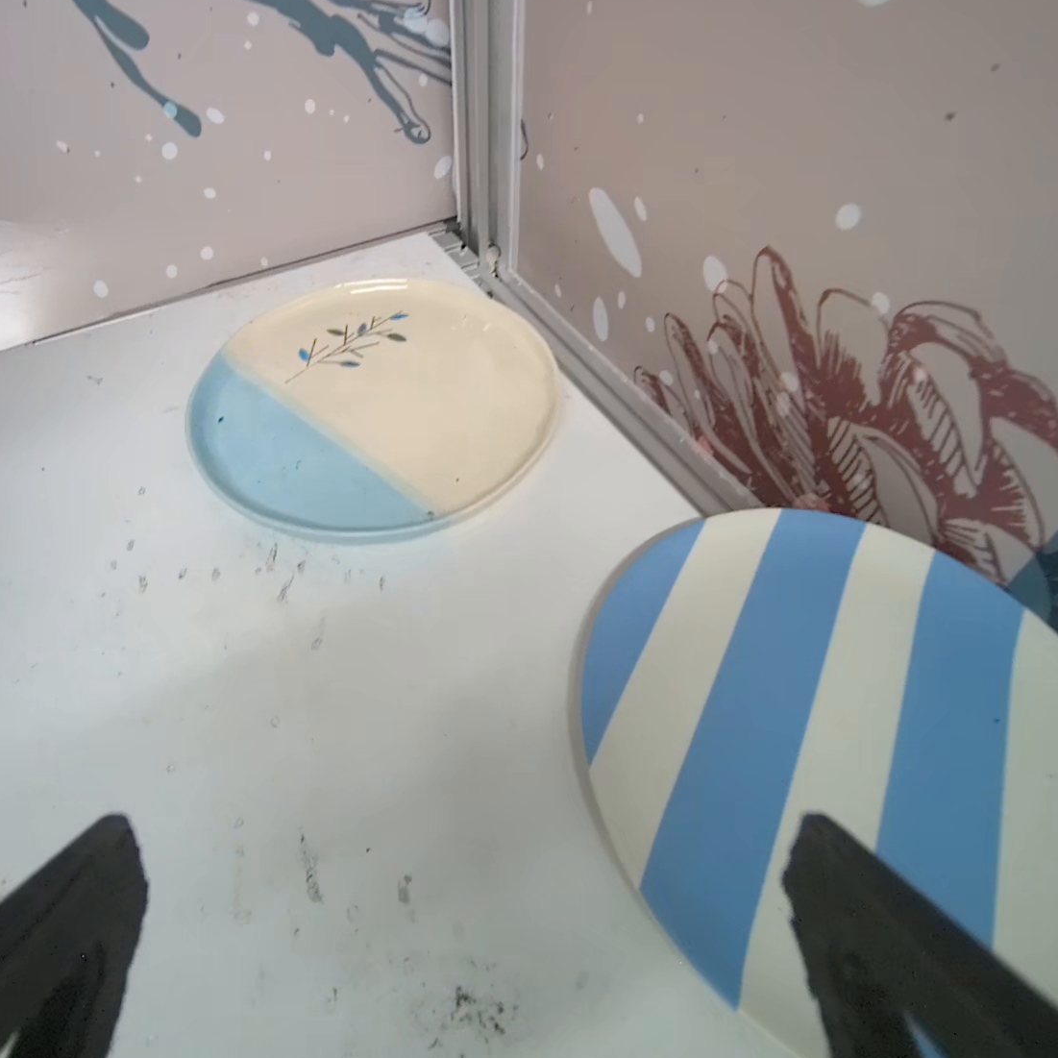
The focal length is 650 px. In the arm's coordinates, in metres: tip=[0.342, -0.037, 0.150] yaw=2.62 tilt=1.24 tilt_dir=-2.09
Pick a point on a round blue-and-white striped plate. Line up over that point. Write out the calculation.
Round blue-and-white striped plate: at (864, 738)
Where the gripper would land: (465, 1018)
Offset right in the picture ≈ 0.154 m
Offset up in the picture ≈ 0.079 m
Picture right, in the arm's axes = (cos(yaw), sin(yaw)) = (cos(2.62), sin(2.62)) = (-0.867, 0.498)
Picture up, in the arm's axes = (-sin(yaw), cos(yaw)) = (-0.498, -0.867)
Move = offset right × picture right + offset up × picture up = 0.154 × (-0.867, 0.498) + 0.079 × (-0.498, -0.867) = (-0.173, 0.008) m
Goal = tip + move = (0.342, -0.037) + (-0.173, 0.008) = (0.169, -0.029) m
Distance to move = √((-0.173)² + 0.008²) = 0.173 m
Already lined up (within 0.02 m)? 0.173 ≥ 0.02, so no
